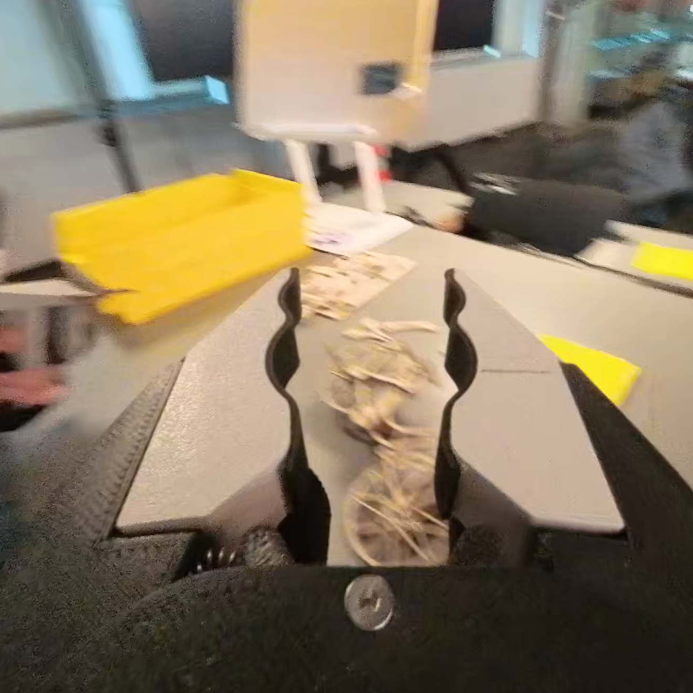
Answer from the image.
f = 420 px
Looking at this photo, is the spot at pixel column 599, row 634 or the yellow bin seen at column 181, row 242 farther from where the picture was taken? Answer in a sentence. The yellow bin seen at column 181, row 242 is more distant.
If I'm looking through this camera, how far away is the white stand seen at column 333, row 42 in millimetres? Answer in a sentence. The depth is 556 mm.
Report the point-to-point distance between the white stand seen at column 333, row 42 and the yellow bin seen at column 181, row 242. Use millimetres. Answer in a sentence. My estimate is 355 mm.
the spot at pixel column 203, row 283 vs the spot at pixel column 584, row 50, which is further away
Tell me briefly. Farther: the spot at pixel column 584, row 50
